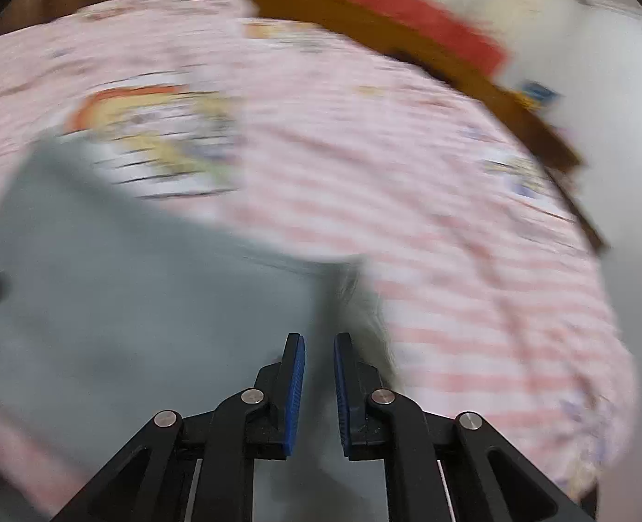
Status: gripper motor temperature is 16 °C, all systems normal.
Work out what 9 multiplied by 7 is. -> 9 multiplied by 7 is 63.
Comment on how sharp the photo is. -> The gripper is fairly sharp, but the fabric and background are blurry.
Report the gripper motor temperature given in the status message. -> 16 °C
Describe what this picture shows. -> A black two-fingered gripper with blue inner pads is positioned over a grey piece of fabric lying on a bed with a pink and white patterned sheet.
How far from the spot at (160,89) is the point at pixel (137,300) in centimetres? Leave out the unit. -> 33.1
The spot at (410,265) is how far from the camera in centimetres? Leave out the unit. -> 23.8
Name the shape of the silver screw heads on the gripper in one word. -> Round
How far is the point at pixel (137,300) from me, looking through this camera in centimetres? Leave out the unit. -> 12.6
